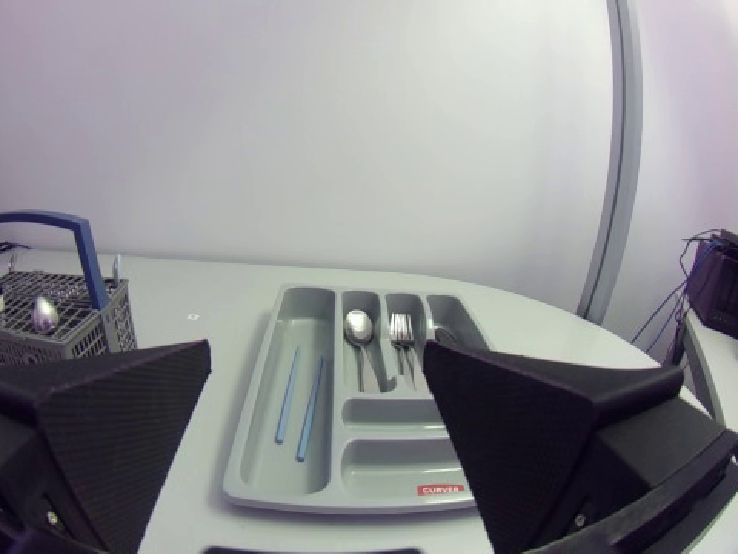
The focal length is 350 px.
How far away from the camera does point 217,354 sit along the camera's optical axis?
0.43 meters

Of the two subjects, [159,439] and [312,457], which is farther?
[312,457]

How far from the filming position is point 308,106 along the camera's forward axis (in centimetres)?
65.4

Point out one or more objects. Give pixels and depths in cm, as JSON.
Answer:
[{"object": "organizer", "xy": [252, 431], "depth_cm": 28.3}, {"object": "basket", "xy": [45, 322], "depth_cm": 20.6}]

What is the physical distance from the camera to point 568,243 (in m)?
0.86

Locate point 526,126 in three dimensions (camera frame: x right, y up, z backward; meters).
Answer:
(0.389, 0.348, -0.723)

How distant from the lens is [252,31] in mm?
569

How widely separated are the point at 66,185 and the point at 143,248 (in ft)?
0.96

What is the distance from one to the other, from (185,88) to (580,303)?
38.85 inches

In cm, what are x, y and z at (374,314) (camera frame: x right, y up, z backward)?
(0.9, -5.7, -52.6)

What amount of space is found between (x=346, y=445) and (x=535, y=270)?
0.78 meters

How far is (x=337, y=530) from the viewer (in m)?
0.23

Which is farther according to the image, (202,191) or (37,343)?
(202,191)

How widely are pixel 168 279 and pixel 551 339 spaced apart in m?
0.74

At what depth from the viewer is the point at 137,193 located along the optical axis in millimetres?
667

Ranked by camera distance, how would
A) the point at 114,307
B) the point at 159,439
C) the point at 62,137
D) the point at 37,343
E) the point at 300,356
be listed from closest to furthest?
1. the point at 159,439
2. the point at 37,343
3. the point at 114,307
4. the point at 300,356
5. the point at 62,137

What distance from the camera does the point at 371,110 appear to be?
673 mm

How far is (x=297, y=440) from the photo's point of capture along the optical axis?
0.31 m
